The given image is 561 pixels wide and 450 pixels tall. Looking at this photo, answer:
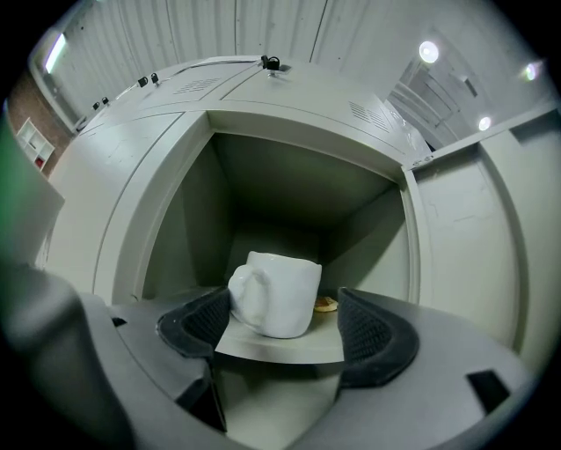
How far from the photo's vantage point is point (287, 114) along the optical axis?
11.8cm

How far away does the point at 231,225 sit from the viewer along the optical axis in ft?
1.327

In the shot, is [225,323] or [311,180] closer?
[225,323]

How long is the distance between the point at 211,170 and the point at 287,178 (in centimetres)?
13.7

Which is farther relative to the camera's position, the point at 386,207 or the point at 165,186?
the point at 386,207

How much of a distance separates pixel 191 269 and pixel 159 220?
0.493 feet

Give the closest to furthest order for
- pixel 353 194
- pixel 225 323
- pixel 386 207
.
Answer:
pixel 225 323
pixel 386 207
pixel 353 194

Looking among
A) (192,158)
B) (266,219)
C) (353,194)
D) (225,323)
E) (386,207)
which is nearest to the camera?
(225,323)

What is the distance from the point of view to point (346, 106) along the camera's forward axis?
5.93 inches

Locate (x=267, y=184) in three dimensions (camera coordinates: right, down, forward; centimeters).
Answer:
(-2.6, -8.4, 26.6)

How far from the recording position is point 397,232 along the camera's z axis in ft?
0.533

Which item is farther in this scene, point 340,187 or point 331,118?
point 340,187

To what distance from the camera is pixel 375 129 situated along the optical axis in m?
0.139

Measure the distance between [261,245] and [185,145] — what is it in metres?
0.400

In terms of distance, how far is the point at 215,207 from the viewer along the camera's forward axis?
0.263 meters

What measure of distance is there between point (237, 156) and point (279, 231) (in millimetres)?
329

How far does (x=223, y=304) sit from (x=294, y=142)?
0.163 meters

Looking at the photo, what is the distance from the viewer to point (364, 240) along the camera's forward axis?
0.802 ft

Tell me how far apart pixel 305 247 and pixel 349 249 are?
20.7 cm

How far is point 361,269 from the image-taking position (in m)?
0.232

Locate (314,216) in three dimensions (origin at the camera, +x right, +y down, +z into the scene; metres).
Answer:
(0.095, -0.025, 0.364)

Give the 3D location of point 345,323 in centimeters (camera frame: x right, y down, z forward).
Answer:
(4.3, 6.6, 7.1)

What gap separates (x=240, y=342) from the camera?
99 millimetres
